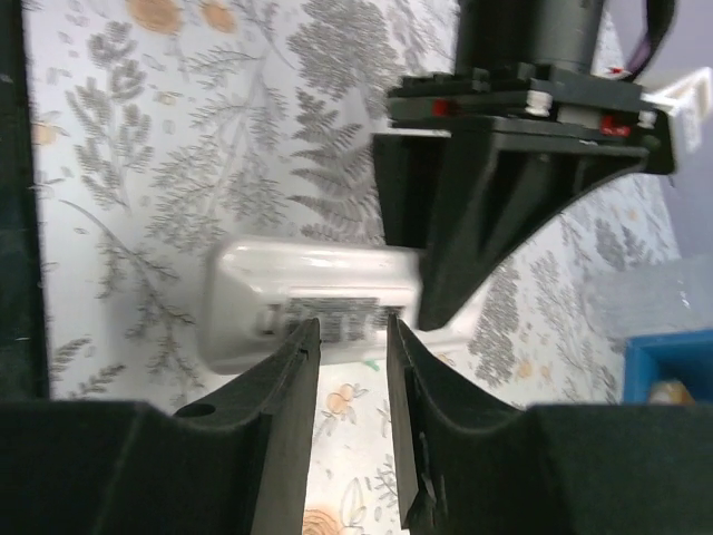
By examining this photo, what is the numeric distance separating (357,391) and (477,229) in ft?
0.48

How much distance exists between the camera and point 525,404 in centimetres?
35.3

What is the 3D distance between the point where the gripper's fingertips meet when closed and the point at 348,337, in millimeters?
21

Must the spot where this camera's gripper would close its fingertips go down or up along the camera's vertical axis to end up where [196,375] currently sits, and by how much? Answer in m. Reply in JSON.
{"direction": "down", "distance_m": 0.033}

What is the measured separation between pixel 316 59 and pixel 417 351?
269 millimetres

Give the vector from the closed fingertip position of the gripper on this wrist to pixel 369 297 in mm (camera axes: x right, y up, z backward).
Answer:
(6, 10, -15)

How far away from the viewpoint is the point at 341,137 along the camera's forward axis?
1.011 ft

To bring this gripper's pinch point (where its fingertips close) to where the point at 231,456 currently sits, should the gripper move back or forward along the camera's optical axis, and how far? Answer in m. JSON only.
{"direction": "back", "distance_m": 0.100}

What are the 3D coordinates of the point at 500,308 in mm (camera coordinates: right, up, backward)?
(119, -30, -362)

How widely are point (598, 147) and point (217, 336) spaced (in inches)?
6.21

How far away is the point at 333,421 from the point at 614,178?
192 millimetres

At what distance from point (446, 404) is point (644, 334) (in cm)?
41.8

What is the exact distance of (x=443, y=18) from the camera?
0.41 metres

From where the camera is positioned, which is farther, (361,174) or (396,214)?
(361,174)

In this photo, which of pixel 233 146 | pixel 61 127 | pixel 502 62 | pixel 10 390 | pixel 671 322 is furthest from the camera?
pixel 671 322

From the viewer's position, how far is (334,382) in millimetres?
264

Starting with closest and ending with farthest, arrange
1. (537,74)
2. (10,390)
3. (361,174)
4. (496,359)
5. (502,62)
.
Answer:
(537,74), (502,62), (10,390), (361,174), (496,359)

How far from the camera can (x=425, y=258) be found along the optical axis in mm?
179

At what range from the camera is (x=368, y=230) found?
0.996 ft

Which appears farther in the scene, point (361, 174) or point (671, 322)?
point (671, 322)

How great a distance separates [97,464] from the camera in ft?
0.11

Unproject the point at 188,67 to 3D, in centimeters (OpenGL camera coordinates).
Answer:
(-9.9, 12.1, -25.7)

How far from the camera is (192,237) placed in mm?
236

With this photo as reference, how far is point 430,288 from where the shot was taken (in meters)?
0.17

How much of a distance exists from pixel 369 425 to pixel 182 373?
0.12 m

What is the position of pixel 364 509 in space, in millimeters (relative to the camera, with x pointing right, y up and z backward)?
(5, -140, -257)

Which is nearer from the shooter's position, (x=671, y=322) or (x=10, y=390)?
(x=10, y=390)
